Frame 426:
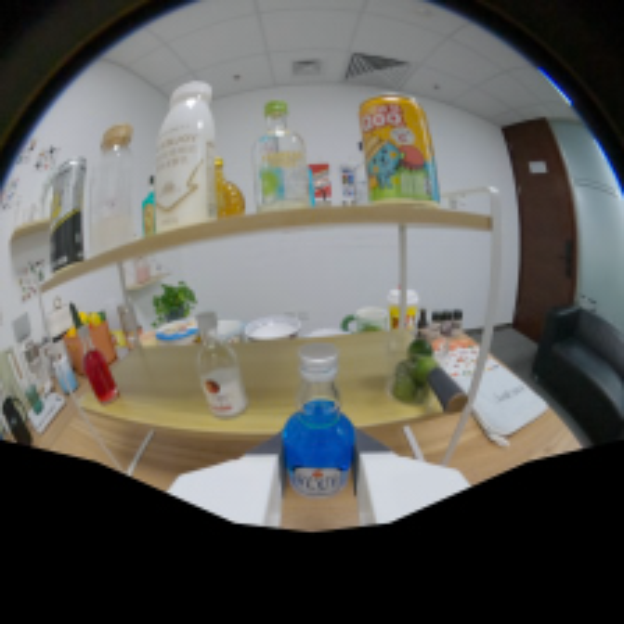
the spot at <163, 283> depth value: 1.58 meters
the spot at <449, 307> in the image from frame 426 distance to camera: 2.15 meters
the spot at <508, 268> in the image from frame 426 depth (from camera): 2.04 meters
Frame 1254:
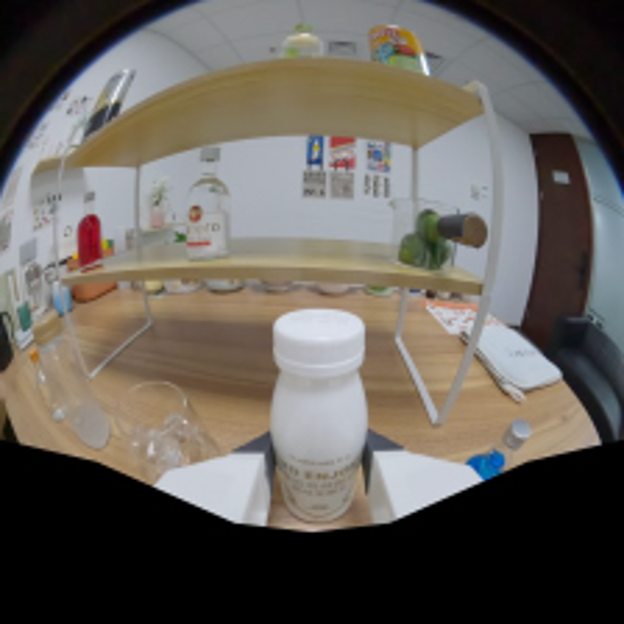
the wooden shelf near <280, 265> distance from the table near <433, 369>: 0.28 meters
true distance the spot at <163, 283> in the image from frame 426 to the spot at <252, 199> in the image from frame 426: 0.97 meters
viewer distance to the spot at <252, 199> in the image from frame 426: 1.79 meters
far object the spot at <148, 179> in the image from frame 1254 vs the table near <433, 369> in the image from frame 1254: The spot at <148, 179> in the image from frame 1254
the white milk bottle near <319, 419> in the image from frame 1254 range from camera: 0.09 meters
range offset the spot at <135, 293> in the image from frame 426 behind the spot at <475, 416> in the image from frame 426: 0.90 meters
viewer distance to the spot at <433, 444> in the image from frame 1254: 0.20 meters
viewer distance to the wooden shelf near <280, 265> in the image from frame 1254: 0.16 meters
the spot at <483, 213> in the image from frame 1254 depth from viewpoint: 1.71 meters
